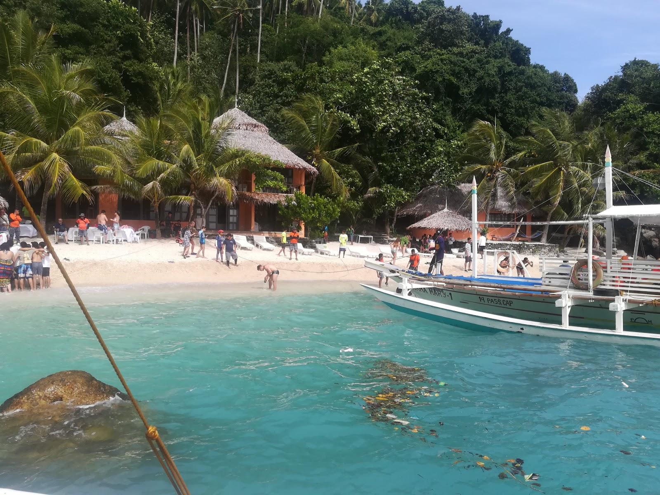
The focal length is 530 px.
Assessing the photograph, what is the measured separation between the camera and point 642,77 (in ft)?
104

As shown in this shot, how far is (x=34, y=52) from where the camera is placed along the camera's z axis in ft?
75.2

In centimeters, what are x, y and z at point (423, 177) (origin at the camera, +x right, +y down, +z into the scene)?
(522, -390, 2958)

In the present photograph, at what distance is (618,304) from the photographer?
10.6m

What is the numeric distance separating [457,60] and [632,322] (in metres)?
27.1

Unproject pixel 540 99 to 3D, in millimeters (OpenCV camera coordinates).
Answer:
(14220, -10034, 35688)

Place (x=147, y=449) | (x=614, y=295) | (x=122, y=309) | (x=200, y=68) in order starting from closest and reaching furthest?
1. (x=147, y=449)
2. (x=614, y=295)
3. (x=122, y=309)
4. (x=200, y=68)

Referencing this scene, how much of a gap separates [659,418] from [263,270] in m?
13.5

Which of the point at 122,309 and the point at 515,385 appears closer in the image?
the point at 515,385

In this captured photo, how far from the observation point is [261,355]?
10.2 meters

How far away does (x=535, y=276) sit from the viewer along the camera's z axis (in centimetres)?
2238

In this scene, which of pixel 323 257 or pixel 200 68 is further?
pixel 200 68

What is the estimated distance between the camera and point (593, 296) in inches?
436

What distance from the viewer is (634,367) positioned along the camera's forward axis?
32.5 feet

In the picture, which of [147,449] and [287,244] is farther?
[287,244]

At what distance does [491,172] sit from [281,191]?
12254 millimetres

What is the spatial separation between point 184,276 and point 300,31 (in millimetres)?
24717

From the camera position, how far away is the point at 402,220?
32.3 meters

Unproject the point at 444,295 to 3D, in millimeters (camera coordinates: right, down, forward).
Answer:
(2906, 1210, 13391)

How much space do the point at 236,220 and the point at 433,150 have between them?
11546 millimetres

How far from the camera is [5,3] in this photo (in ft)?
88.0

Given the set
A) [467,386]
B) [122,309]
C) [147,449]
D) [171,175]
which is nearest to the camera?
[147,449]

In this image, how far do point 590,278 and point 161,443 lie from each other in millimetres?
10275
